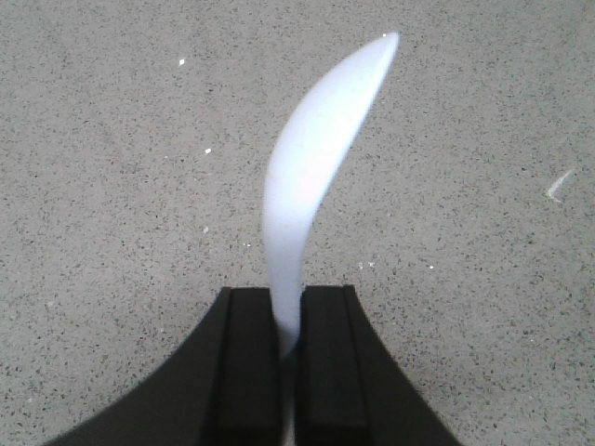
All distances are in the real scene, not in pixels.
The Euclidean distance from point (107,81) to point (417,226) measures 0.313 m.
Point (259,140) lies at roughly 0.404 m from the camera.
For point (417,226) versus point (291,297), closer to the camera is point (291,297).
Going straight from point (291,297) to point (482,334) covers 0.270 m.
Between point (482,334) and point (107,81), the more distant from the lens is point (107,81).
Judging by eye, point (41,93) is 0.432 m from the camera.
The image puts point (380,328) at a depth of 0.326 m.
